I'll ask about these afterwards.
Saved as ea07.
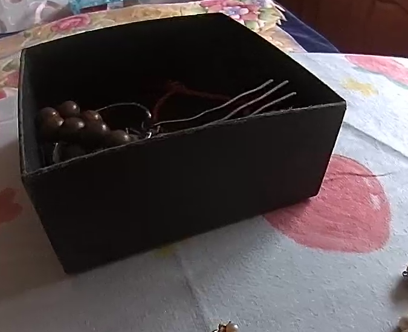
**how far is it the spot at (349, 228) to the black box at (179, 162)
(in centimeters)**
approx. 9.4 centimetres

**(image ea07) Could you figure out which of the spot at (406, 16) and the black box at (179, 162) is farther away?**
the spot at (406, 16)

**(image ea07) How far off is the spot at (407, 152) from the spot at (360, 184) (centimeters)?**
approx. 6.1 centimetres

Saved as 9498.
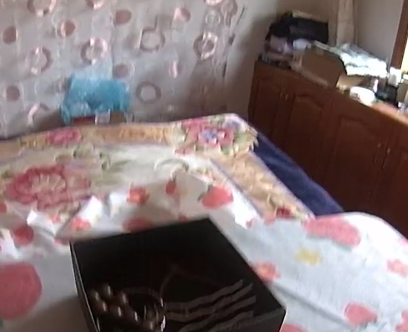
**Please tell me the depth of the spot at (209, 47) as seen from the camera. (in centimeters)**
approx. 214.2 centimetres

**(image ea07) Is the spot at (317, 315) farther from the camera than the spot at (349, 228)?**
no

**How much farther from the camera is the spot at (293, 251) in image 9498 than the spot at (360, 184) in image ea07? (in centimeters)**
20.0 centimetres

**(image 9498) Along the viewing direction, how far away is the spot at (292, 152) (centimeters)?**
approx. 204.4 centimetres

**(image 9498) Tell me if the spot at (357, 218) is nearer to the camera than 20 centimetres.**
no

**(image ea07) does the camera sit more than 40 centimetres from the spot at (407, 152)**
no

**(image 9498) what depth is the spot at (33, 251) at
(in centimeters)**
approx. 74.9 centimetres

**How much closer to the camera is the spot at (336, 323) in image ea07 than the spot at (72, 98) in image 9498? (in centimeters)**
184.5 centimetres

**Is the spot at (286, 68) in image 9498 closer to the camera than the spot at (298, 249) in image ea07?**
no

